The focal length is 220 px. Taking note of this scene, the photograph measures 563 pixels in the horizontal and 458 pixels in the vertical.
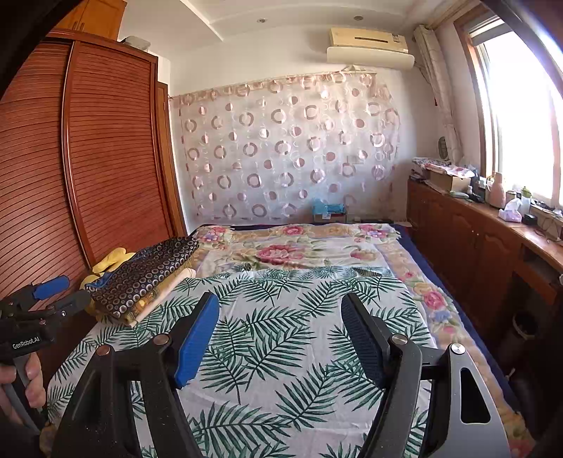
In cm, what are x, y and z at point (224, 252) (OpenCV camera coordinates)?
(-32.4, 5.7, 125.6)

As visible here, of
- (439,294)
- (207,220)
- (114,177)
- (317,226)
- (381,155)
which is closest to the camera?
(439,294)

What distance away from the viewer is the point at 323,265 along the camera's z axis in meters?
1.030

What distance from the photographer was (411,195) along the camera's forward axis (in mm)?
1876

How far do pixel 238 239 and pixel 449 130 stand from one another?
2040 millimetres

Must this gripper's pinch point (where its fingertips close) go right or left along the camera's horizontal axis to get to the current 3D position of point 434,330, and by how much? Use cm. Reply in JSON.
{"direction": "right", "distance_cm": 48.3}

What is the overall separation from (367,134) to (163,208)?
6.042ft

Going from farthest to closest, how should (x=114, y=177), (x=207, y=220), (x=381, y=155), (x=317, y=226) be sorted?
(x=207, y=220) > (x=381, y=155) > (x=317, y=226) > (x=114, y=177)

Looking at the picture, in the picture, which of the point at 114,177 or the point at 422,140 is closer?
the point at 114,177

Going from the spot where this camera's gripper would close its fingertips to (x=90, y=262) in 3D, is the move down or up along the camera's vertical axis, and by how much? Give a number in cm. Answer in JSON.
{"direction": "down", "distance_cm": 5.3}

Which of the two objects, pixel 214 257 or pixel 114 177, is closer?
pixel 114 177

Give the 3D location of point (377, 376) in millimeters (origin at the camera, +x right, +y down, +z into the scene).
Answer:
(34, 47, 62)

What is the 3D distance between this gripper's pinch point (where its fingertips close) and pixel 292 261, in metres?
0.975

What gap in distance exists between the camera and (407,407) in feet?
0.131

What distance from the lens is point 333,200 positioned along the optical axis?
210.2 centimetres

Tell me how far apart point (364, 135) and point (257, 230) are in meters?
1.358

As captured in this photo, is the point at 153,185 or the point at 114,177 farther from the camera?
the point at 153,185

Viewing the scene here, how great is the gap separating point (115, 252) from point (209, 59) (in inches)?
85.53

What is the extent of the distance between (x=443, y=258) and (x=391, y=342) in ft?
5.952

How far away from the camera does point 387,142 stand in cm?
179.3

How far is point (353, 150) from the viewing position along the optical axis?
1889 millimetres

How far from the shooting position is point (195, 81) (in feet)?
5.805

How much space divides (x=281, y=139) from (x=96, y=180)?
5.372 feet

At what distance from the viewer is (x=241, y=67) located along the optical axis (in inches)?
66.41

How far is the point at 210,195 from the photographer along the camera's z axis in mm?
2235

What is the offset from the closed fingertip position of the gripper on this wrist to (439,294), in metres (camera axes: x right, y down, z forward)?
(0.626, 0.170, 0.569)

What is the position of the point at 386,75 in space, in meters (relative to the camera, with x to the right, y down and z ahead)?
(1.038, -1.635, 1.534)
